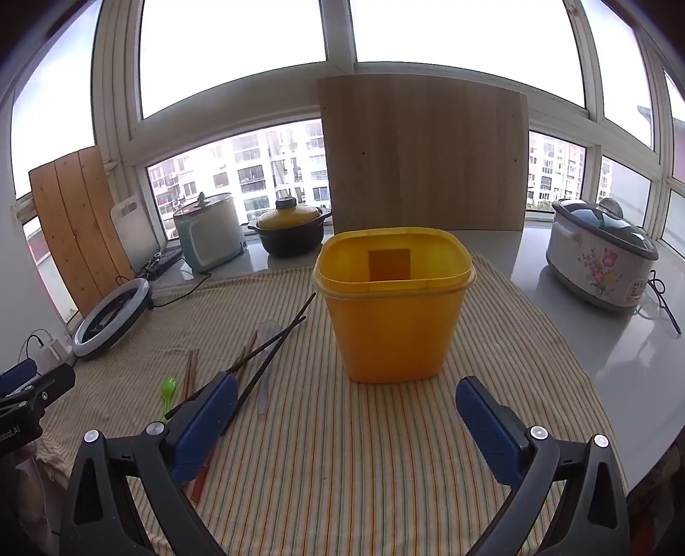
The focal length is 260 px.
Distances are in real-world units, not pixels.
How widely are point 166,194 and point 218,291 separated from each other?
50.4 cm

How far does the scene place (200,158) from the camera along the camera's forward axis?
62.6 cm

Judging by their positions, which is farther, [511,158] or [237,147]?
[237,147]

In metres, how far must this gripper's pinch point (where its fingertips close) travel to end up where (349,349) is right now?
0.128

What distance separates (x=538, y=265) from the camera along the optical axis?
0.472m

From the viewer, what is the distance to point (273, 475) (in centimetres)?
20.5

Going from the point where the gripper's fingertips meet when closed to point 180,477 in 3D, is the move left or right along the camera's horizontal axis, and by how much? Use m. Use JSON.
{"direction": "left", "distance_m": 0.050}

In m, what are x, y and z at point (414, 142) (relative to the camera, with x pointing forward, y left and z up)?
(0.532, -0.166, 0.366)

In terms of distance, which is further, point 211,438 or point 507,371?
point 507,371

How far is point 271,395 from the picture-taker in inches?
11.26

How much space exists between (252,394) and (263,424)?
0.152ft

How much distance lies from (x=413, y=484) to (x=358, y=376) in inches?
5.29

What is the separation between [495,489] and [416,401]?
13.3 centimetres

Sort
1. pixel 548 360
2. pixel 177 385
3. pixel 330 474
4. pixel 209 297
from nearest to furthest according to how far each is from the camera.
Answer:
pixel 330 474 < pixel 548 360 < pixel 177 385 < pixel 209 297

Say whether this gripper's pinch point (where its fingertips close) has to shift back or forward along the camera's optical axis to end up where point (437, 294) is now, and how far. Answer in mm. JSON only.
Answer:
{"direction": "forward", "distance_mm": 66}

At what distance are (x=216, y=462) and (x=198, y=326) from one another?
255 mm

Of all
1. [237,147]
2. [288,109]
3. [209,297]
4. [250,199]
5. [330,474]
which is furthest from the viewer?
[250,199]

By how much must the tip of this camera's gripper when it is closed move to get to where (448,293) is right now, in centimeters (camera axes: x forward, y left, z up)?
(6.7, -8.0, 3.9)

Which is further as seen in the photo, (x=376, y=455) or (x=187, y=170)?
(x=187, y=170)

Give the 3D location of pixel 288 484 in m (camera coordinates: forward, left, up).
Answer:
(0.197, 0.052, -0.176)

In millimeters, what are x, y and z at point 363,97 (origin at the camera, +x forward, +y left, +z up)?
(477, -43, 458)

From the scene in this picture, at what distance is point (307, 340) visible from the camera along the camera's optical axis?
0.358 meters

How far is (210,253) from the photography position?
0.558m

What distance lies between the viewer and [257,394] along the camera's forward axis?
0.288m

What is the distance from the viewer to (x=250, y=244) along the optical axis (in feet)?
2.239

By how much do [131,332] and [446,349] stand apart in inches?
21.55

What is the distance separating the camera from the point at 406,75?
0.439 m
